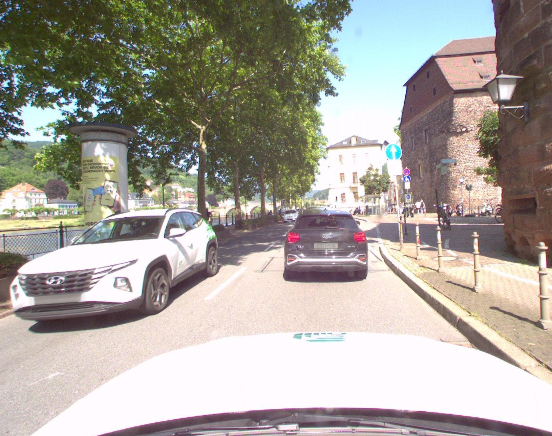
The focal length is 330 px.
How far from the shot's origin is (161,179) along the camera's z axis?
2087cm

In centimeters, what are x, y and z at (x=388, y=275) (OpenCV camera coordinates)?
(255, 127, 713)

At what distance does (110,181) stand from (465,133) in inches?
1491

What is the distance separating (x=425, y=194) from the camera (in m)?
44.5

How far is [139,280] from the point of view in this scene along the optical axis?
5.37 metres

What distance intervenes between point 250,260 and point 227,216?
87.0ft

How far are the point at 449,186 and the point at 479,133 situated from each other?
2160cm

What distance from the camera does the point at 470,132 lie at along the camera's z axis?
35.3 metres

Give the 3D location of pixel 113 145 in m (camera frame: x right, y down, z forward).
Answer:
(-4.92, -2.21, 10.76)

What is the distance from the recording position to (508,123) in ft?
21.8

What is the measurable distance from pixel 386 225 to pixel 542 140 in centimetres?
1522

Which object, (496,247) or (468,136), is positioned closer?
(496,247)

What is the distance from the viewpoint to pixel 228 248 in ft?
46.7

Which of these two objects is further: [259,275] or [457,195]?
[457,195]

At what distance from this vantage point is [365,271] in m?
6.63

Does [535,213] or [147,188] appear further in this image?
[147,188]

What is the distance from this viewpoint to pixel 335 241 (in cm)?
641

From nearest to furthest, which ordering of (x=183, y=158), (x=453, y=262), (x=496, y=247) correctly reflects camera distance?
1. (x=453, y=262)
2. (x=496, y=247)
3. (x=183, y=158)

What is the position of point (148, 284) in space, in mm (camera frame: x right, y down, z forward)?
(-1932, 1002, 5396)

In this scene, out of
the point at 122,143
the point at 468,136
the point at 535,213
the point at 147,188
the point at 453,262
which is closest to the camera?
the point at 535,213

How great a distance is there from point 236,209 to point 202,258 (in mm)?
20816

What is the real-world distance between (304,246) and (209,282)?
236 centimetres

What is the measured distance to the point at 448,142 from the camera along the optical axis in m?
37.4
